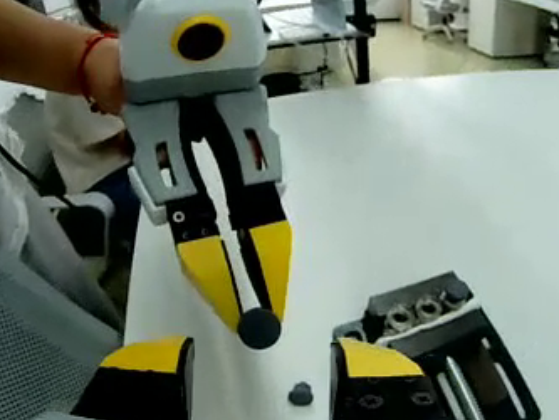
The spot at (161, 306) sits 32.7 centimetres from the camera.
The estimated depth of the spot at (378, 296) from the camera is 26.9 centimetres.
From where the picture was taken, the spot at (313, 202) is about 43.5 centimetres away.
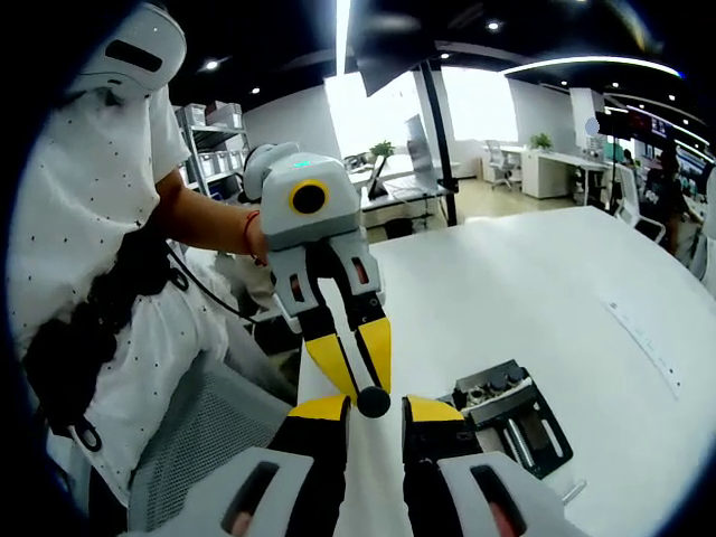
The spot at (232, 131) sits 203.2 centimetres from the camera.
The estimated depth of the spot at (460, 105) from the camera is 340.8 centimetres.
From where the picture was taken, the spot at (302, 175) is about 14.4 centimetres away.
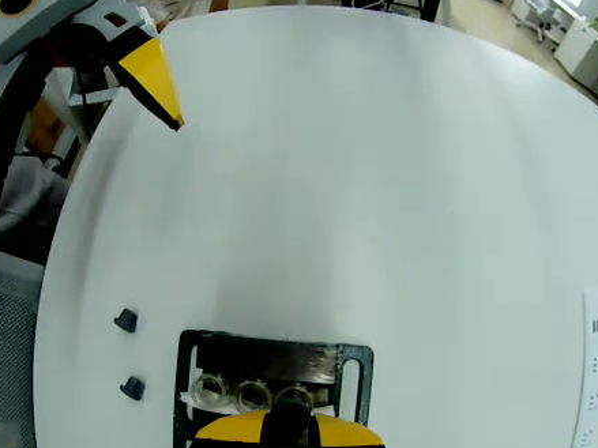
The spot at (514, 398) sits 16.1 centimetres from the camera.
The estimated depth of the spot at (279, 248) from the camera is 21.7 centimetres.
From where the picture was taken, the spot at (168, 75) is about 10.2 centimetres away.
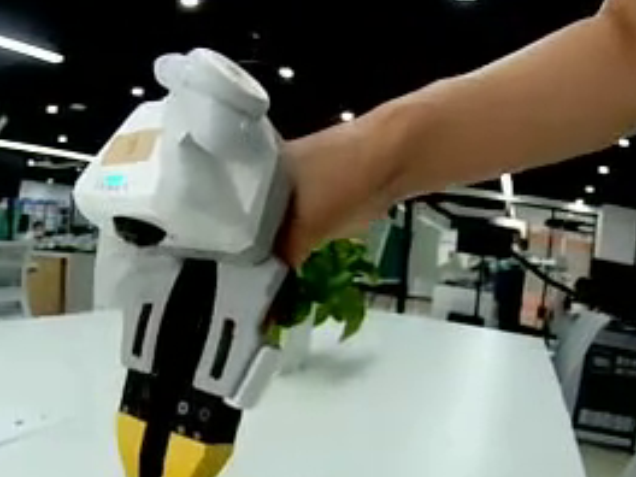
The spot at (487, 345) sits 147.2 centimetres from the camera.
The estimated depth of the spot at (598, 372) from the camera is 267.7 centimetres.
From where the picture was taken, the spot at (514, 454) is about 57.8 centimetres away.
